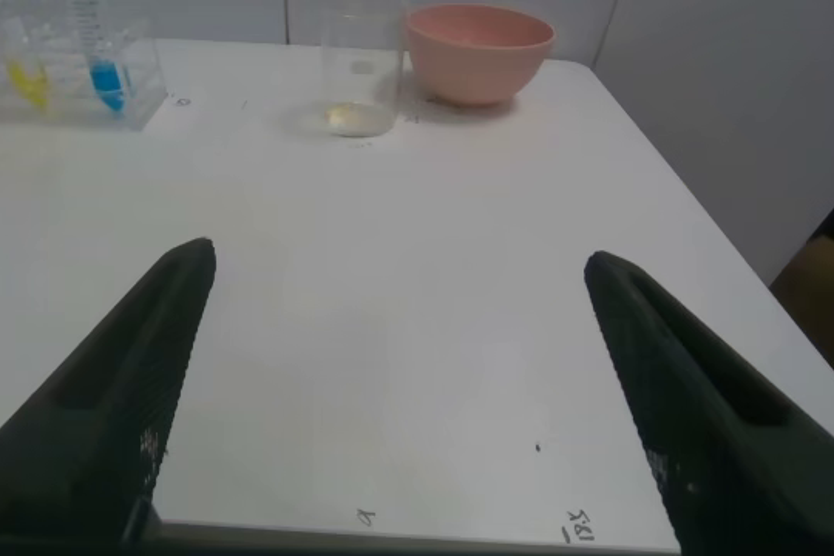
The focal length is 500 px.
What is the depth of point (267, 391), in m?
0.26
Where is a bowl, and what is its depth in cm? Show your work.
Position in the image: (482, 77)
Opposite edges: (411, 55), (545, 55)
Size in pixels = 545 − 411 = 134 px
Actual size ≈ 12.5 cm
Distance from the camera = focal length × actual size / size in pixels = 500 × 12.5 / 134 = 46.6 cm
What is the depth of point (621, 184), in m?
0.42
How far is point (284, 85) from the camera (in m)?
0.55
